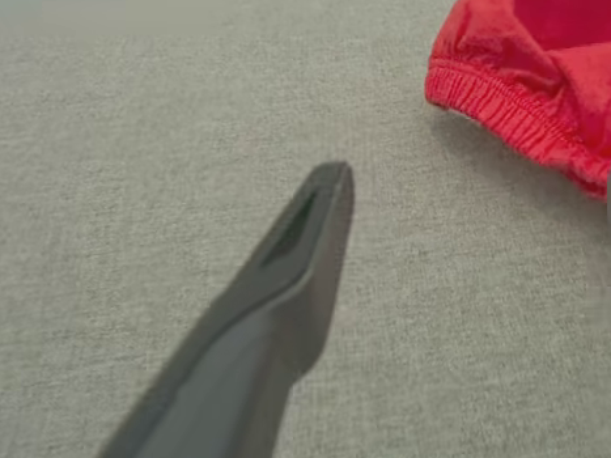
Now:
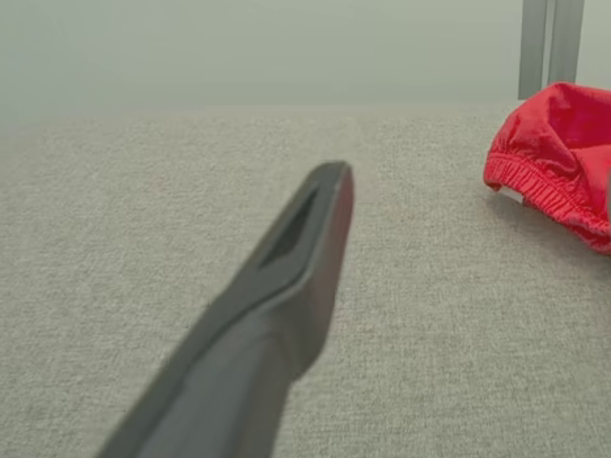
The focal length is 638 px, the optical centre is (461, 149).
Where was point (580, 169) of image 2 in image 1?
[564, 81]
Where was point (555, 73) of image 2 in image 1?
out of view
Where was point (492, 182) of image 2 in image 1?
[439, 102]
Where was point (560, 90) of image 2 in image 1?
out of view
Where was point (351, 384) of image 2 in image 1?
out of view
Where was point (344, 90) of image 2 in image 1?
out of view
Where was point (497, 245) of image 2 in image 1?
[450, 195]
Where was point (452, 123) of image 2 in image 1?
[382, 7]
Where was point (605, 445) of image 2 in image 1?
out of view
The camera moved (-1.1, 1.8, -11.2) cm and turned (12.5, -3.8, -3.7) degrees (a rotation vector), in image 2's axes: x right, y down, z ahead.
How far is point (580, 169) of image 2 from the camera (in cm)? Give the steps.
Same point in image 1: (564, 81)
Lens distortion: small
Corrected for the turn = (564, 81) rotated by (-12.5, 3.8, 3.7) degrees = (608, 229)
Shift in y = 229 - 169 = 60 px
Pixels from centre = 229 - 149 = 80 px
Depth = (focal length * move down - pixels from centre * move ahead) / shift = (638 * 1.8 - 80 * (-11.2)) / 60 = (1148.4 - (-896)) / 60 = 2044.4 / 60 = 34.1 cm
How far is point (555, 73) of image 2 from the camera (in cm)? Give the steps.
Same point in image 1: out of view, so can't triangulate
Estimated depth: about 87.3 cm
